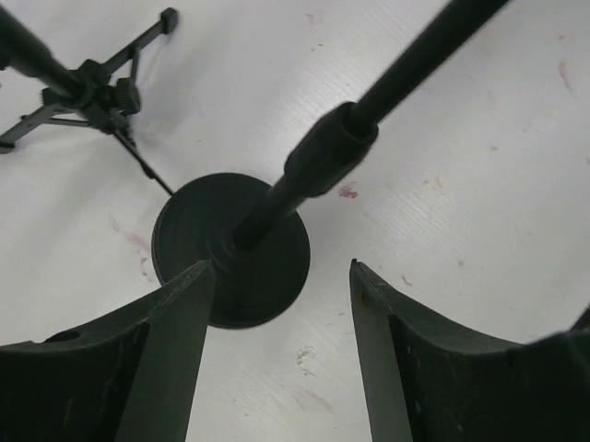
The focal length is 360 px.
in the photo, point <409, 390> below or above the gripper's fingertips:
below
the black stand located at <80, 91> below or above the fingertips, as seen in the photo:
above
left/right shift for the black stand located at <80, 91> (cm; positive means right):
-11.6
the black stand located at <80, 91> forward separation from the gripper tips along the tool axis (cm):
10.6
